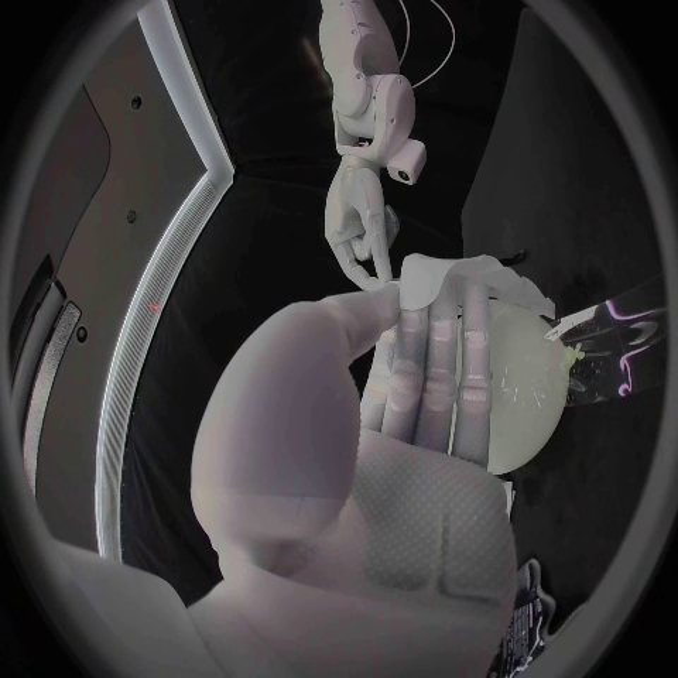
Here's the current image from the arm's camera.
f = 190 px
Q: In this picture, how far from the camera is the spot at pixel (247, 221), in inches?
A: The spot at pixel (247, 221) sits 39.5 inches from the camera.
Q: In this picture, how far from the camera is the spot at pixel (435, 249), in inches?
A: The spot at pixel (435, 249) sits 32.1 inches from the camera.
Q: In this picture, how far from the camera is the spot at pixel (480, 198), in inches?
A: The spot at pixel (480, 198) sits 16.0 inches from the camera.
